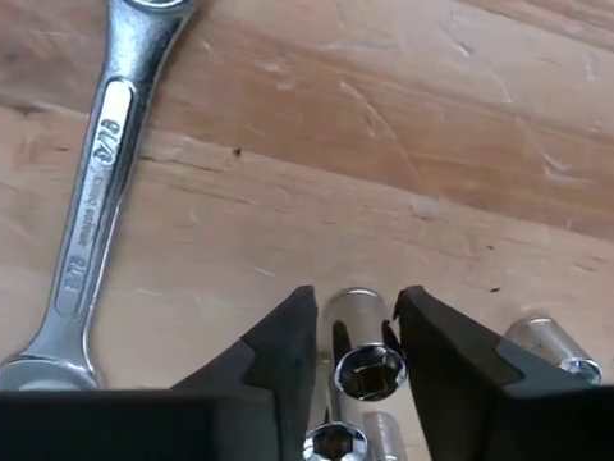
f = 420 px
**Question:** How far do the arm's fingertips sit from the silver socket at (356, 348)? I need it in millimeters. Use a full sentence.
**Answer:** The straight-line distance between the gripper tips and the silver socket at (356, 348) is 16 mm.

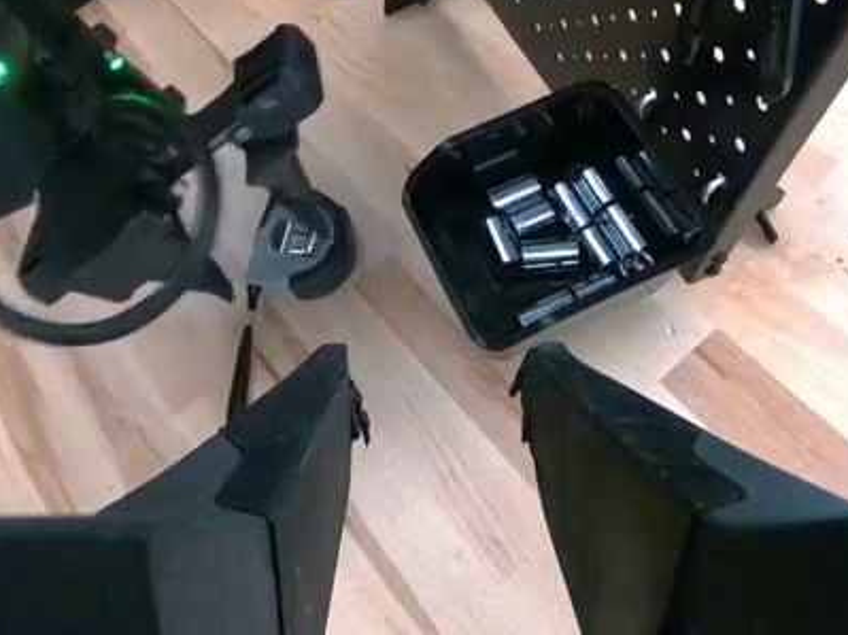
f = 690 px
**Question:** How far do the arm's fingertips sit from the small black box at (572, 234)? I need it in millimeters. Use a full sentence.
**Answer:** The straight-line distance between the gripper tips and the small black box at (572, 234) is 241 mm.

